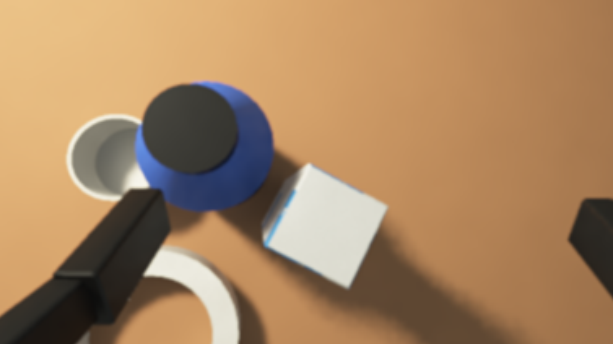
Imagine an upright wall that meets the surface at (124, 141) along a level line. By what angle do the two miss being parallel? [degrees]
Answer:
90 degrees
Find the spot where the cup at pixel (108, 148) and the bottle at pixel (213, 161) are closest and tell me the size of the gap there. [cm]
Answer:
0.4 cm
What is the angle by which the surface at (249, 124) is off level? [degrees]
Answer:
61 degrees
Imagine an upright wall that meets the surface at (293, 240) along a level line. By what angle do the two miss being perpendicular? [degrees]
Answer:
0 degrees
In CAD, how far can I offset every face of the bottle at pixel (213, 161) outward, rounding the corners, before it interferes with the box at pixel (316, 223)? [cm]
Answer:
1.2 cm
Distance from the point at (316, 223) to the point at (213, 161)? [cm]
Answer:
4.3 cm
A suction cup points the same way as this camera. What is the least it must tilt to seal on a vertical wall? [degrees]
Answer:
82 degrees
